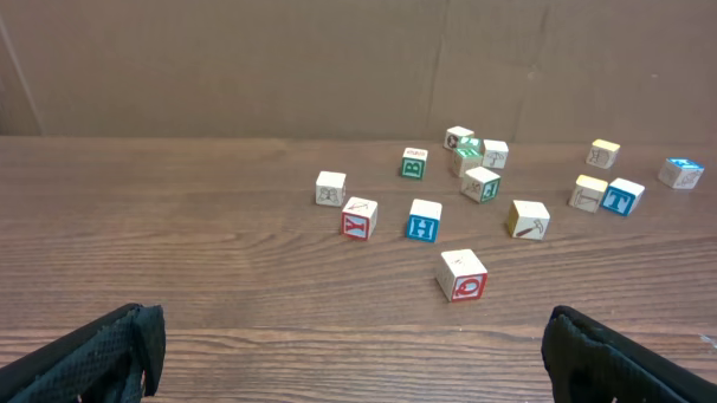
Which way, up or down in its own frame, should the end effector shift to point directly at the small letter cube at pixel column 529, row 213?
down
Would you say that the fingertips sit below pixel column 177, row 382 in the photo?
no
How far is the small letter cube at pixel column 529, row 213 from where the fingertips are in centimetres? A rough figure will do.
~35 cm
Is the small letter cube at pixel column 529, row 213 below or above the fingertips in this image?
above
